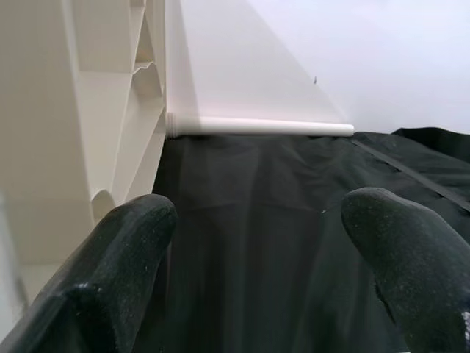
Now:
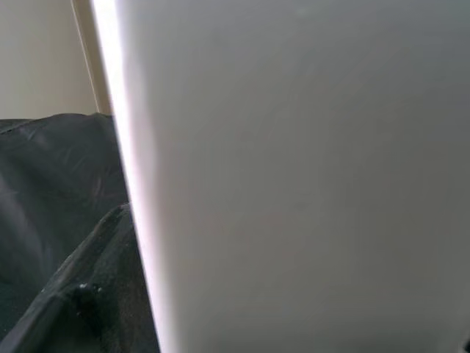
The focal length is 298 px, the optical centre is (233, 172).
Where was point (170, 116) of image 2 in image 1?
out of view
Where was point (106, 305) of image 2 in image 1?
on the gripper
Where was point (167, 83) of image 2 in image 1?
out of view
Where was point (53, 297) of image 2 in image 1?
on the gripper
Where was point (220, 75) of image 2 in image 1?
out of view
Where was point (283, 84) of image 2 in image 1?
out of view
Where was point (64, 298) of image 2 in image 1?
on the gripper
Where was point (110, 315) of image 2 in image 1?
on the gripper
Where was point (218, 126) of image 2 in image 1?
out of view
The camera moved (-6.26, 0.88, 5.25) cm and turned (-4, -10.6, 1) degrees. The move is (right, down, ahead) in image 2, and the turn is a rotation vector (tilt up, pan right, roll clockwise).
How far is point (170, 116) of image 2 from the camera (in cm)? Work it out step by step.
In image 1: out of view, so can't triangulate
Depth ≈ 4.5 cm
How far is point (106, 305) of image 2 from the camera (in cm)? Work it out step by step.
In image 1: it moves with the camera, so can't triangulate
Depth ≈ 6.0 cm
